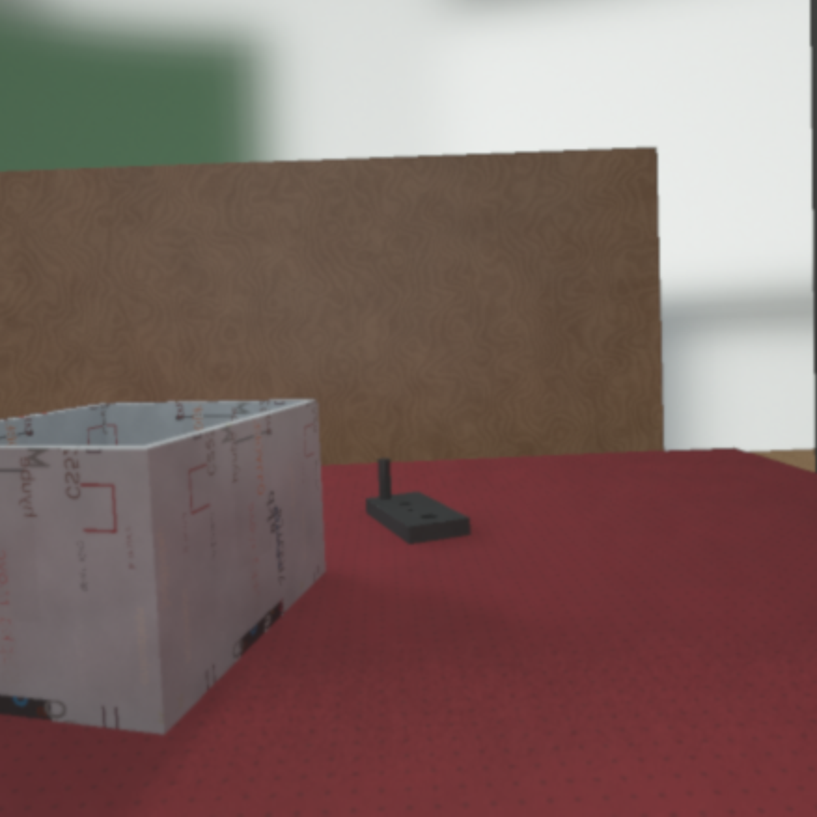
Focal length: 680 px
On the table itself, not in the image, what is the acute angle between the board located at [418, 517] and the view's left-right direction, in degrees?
68°.
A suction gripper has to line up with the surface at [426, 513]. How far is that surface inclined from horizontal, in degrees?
1°.
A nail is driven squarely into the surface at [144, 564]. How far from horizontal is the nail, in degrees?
0°.
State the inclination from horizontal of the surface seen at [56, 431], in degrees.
90°.
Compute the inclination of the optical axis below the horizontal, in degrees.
6°.
